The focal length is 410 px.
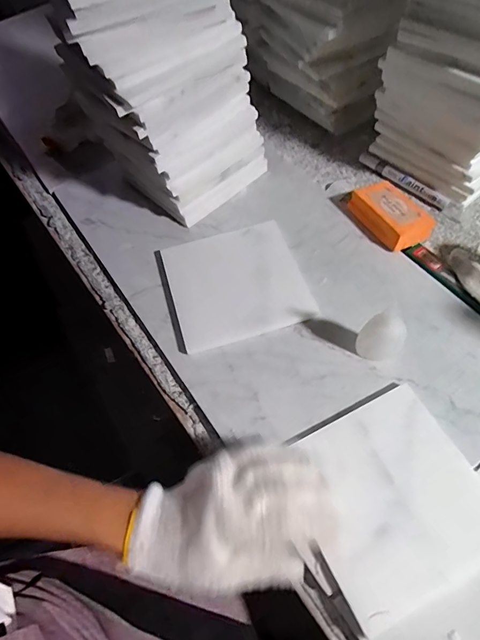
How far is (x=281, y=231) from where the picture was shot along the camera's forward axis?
1.744 feet

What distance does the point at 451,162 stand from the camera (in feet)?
1.67

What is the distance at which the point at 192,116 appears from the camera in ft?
1.53

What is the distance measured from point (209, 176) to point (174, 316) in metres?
0.19

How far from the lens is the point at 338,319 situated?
464 millimetres

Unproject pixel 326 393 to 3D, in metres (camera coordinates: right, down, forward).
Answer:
(0.088, 0.075, 0.422)

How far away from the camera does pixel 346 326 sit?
457 mm

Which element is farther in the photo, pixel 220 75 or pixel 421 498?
pixel 220 75

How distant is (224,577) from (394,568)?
140 millimetres

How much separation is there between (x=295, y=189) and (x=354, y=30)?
0.20 m

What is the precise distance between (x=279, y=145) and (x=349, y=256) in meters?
0.24

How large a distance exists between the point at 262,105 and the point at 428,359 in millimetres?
498

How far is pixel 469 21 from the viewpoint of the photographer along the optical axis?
403mm

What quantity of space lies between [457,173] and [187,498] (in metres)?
0.48

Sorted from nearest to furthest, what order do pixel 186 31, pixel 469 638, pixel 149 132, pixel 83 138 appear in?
pixel 469 638, pixel 186 31, pixel 149 132, pixel 83 138

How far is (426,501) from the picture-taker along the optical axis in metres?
0.36

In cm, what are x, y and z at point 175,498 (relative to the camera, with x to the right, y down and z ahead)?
(-5.1, 14.2, 33.0)

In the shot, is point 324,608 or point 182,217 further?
point 182,217

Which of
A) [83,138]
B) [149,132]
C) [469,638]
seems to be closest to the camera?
[469,638]

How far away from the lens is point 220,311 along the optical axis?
0.47 metres

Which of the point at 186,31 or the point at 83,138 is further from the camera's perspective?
the point at 83,138

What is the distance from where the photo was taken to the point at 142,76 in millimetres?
406

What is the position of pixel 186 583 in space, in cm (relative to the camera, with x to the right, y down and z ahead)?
(-3.9, 19.3, 30.4)
